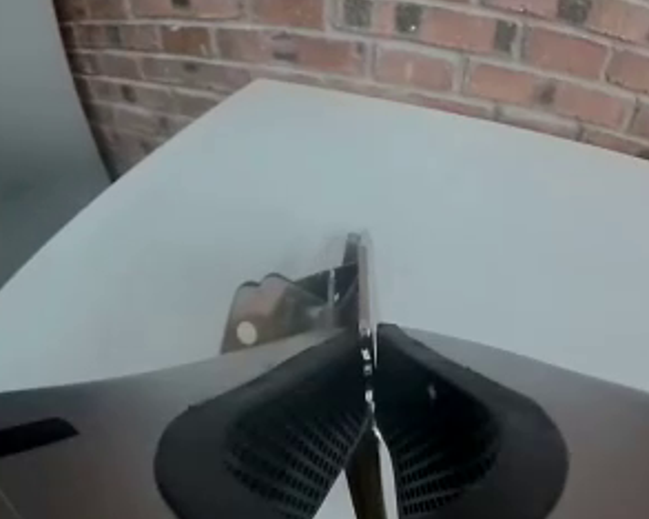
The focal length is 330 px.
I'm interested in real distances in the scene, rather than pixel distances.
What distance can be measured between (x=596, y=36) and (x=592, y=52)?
0.065ft

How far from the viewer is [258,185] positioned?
0.977 ft

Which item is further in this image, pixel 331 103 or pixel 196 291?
pixel 331 103

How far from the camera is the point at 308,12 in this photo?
0.350 m

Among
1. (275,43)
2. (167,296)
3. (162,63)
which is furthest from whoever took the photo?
(162,63)

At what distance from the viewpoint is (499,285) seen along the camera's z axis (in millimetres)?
227

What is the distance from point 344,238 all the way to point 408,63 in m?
0.265

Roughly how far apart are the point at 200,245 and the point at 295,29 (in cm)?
31.7

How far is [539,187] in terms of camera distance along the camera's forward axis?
0.295 m

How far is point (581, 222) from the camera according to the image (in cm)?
26.1

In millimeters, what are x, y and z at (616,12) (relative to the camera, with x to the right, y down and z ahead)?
(326, -256, 218)

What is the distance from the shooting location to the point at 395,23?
327 millimetres

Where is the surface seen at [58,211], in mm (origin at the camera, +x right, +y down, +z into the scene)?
(-529, -64, 588)

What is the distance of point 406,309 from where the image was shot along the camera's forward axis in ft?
0.718

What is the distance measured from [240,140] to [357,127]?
0.134m

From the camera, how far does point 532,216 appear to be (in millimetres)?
269

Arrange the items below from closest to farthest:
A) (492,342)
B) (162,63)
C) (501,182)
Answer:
(492,342) → (501,182) → (162,63)

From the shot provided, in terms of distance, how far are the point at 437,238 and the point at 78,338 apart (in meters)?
0.264

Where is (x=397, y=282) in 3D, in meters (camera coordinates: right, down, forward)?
(0.050, 0.017, 0.233)

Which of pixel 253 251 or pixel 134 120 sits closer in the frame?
pixel 253 251

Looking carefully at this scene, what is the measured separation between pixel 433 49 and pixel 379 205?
0.746 ft

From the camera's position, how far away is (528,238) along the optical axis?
25.3cm

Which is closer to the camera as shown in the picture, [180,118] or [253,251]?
[253,251]
